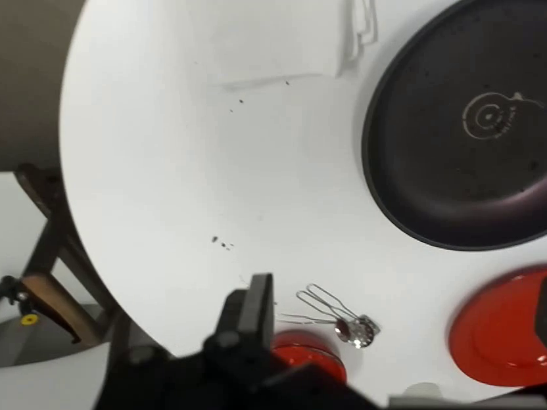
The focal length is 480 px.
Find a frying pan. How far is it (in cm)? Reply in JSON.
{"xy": [509, 130], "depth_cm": 56.5}
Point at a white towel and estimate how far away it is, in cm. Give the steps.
Position in the image: (267, 40)
Edge pixels: (196, 42), (369, 42)
Span in the image = 369 - 196 = 173 px
Actual span: about 17.9 cm
Depth = focal length * actual span / span in the image = 480 * 17.9 / 173 = 49.7 cm
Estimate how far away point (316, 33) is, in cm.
48.3
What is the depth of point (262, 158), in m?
0.582
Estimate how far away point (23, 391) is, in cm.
107.0
